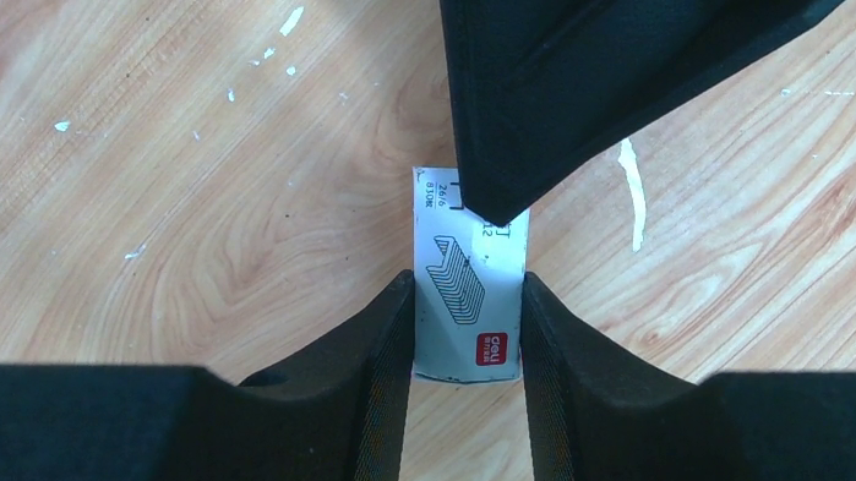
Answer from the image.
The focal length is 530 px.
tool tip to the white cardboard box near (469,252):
1.6 centimeters.
